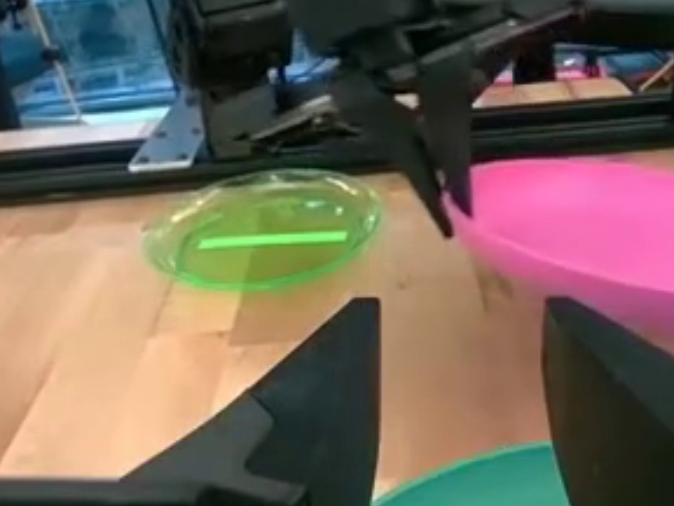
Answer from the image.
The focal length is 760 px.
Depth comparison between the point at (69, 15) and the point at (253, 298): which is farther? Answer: The point at (69, 15).
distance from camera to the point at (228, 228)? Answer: 530 mm.
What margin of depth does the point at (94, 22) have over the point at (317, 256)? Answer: 2607 mm.
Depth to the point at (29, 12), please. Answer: 2178 mm.
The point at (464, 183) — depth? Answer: 348 mm.
